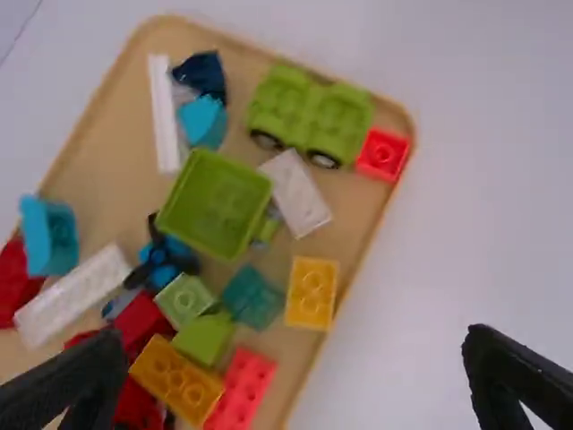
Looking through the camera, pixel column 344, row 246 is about 270 millimeters away.
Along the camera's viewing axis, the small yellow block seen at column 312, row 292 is 245 millimeters out.
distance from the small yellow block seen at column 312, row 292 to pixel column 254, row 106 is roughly 149 millimeters
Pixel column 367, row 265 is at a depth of 270 millimeters.
